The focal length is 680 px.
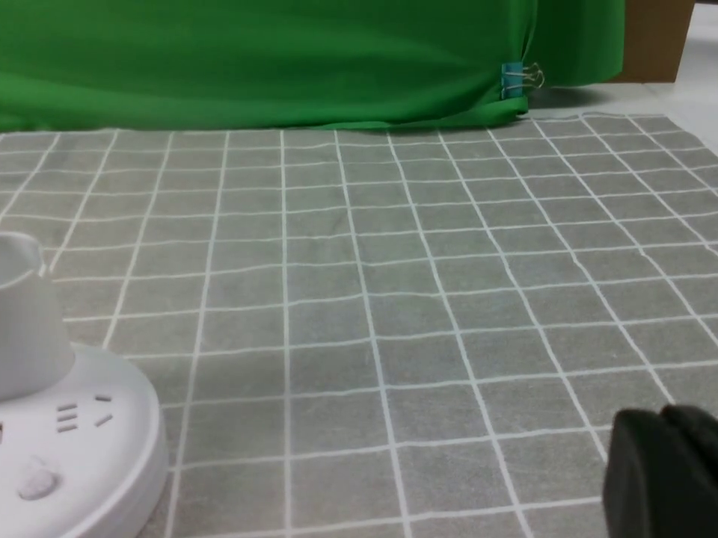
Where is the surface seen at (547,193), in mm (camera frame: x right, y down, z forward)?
(147, -59, 522)

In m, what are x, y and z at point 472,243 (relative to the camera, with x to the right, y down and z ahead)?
(0.077, -0.017, 0.458)

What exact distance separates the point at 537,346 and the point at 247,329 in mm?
160

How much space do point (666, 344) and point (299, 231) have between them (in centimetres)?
24.3

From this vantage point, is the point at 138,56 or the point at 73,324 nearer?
the point at 73,324

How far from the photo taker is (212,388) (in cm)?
34.1

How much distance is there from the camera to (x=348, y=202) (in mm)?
502

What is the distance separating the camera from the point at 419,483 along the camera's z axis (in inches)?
11.54

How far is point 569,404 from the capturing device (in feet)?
1.09

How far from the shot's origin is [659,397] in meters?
0.34

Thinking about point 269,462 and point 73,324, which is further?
point 73,324

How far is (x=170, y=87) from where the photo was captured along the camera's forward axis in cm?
60.0

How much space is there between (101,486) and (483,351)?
19.8cm

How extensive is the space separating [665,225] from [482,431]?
0.851 ft

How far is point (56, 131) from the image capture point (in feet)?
1.97

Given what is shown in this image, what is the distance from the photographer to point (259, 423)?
32.1 centimetres

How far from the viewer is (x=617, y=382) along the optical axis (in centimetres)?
34.7

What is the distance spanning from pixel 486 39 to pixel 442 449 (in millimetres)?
409

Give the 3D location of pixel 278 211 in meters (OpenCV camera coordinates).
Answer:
(-0.057, -0.041, 0.487)

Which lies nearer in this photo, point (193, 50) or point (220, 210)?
point (220, 210)

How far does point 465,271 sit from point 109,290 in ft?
0.71

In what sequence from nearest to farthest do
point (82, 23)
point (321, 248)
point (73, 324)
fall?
point (73, 324), point (321, 248), point (82, 23)

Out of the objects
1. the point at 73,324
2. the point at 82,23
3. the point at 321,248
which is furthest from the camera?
the point at 82,23
